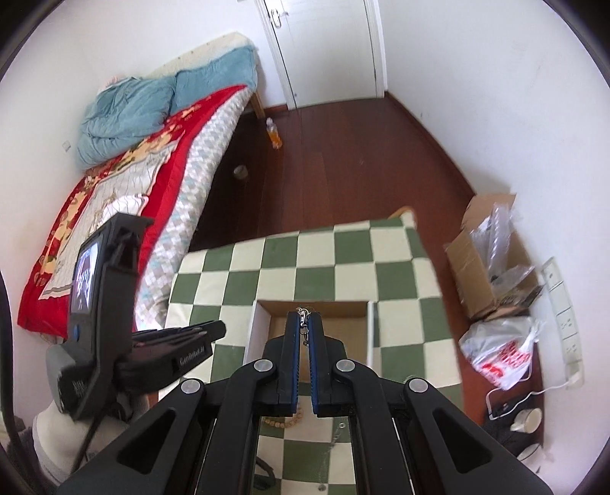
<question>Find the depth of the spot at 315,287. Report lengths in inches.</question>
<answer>The camera is 16.9 in from the spot at 315,287.</answer>
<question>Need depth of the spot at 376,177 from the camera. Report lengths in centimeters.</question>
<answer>About 118.1 cm from the camera.</answer>
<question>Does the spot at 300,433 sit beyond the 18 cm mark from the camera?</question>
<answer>yes</answer>
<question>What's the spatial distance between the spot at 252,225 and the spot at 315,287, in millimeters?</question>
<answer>Estimated: 823 mm.</answer>
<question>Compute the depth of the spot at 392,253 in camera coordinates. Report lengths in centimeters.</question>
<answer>Estimated at 43.2 cm.</answer>
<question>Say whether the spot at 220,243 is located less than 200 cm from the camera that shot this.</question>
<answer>yes</answer>
